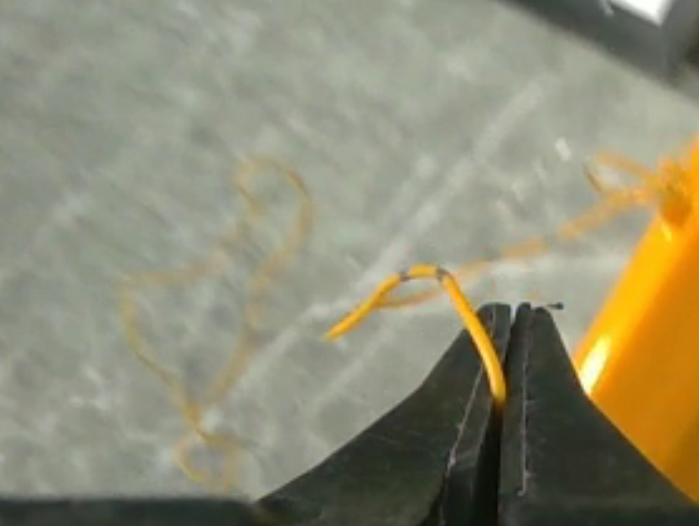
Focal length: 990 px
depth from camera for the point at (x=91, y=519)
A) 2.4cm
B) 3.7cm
B)
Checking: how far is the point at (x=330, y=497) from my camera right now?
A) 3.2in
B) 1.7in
A)
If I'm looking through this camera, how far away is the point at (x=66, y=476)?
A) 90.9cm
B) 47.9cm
B)
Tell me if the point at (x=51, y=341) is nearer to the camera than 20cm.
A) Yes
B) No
B)
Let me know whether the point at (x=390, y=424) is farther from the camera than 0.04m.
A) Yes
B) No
A)
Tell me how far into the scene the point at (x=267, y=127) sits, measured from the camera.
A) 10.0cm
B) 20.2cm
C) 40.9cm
C)
